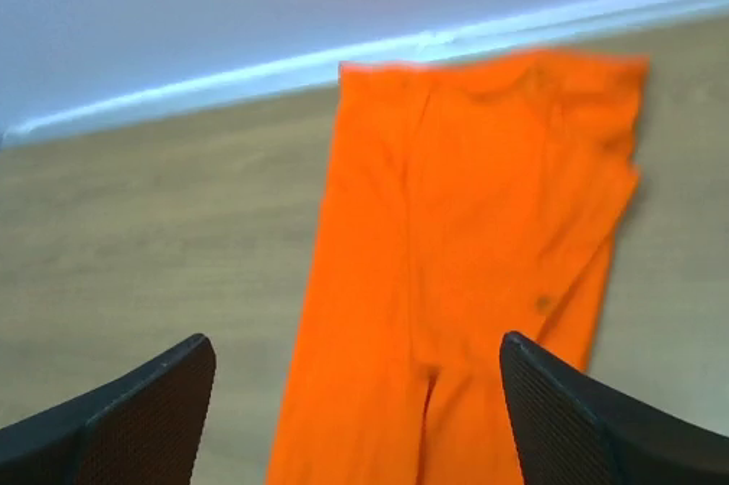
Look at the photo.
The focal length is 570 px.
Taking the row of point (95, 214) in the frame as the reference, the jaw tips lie below it.
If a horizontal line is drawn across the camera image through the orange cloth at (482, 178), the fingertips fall below it.
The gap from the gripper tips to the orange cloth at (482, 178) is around 274 millimetres.
